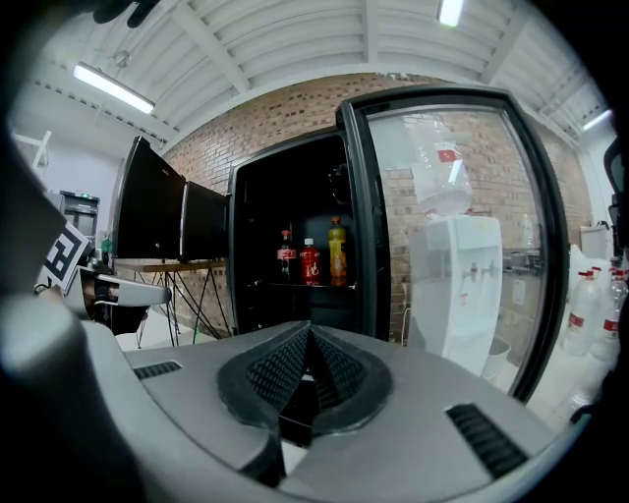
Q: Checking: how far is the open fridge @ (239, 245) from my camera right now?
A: Roughly 39.8 centimeters.
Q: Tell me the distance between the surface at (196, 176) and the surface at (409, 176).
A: It comes to 191.7 centimeters.
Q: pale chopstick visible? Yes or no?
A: no
